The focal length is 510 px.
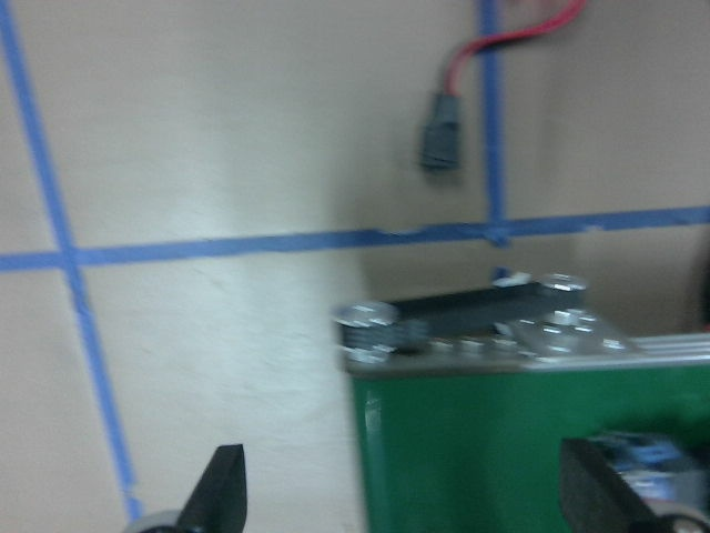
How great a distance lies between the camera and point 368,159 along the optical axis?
0.27 m

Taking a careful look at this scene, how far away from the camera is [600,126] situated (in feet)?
0.88

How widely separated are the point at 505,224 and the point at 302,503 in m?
0.22

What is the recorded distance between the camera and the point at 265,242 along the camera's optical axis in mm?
286

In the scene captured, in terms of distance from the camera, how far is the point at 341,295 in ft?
0.96

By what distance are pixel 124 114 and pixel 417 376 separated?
0.653 feet

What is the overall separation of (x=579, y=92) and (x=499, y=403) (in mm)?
162

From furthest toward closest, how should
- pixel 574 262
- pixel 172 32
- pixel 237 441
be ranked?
pixel 237 441 → pixel 574 262 → pixel 172 32

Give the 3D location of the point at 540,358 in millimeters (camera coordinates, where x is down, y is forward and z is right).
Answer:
(40, 231, 82)

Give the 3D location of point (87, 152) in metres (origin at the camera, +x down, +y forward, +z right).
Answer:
(-0.061, 0.272, -0.144)

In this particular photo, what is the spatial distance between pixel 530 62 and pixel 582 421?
0.18 m

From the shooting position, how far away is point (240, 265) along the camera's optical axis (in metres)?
0.29

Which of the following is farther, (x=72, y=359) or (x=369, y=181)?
(x=72, y=359)

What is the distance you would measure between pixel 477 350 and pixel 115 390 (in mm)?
219

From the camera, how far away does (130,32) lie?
256 mm

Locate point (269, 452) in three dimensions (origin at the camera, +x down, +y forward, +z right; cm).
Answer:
(11.5, 32.3, -5.6)

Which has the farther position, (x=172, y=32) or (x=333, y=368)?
(x=333, y=368)

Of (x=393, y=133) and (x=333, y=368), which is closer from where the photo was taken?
(x=393, y=133)

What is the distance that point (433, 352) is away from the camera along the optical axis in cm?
23.3

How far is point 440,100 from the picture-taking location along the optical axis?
0.26 m

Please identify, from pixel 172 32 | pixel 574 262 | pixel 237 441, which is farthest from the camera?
pixel 237 441

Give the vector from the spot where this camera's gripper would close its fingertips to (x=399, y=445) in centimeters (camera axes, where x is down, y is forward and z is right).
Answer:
(2.4, 7.7, 0.7)

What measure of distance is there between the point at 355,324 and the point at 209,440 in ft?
0.52

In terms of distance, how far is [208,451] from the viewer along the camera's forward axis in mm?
323

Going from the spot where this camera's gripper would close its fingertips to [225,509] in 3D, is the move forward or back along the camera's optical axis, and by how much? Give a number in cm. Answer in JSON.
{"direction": "back", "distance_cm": 3.5}

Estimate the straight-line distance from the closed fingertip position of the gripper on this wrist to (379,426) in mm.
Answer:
76

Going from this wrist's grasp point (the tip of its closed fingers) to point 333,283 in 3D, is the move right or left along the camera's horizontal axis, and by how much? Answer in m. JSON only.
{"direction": "left", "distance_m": 0.026}
